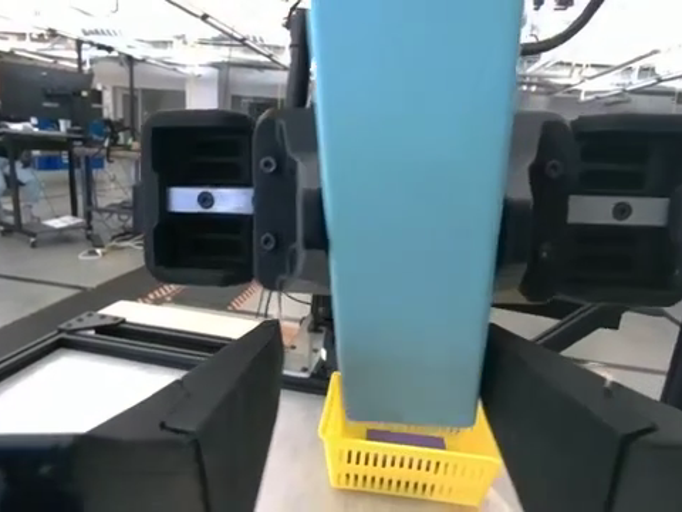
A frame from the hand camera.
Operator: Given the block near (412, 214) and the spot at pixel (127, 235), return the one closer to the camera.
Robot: The block near (412, 214)
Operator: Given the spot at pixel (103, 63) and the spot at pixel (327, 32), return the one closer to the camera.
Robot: The spot at pixel (327, 32)
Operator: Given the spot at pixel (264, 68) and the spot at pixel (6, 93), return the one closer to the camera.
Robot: The spot at pixel (6, 93)
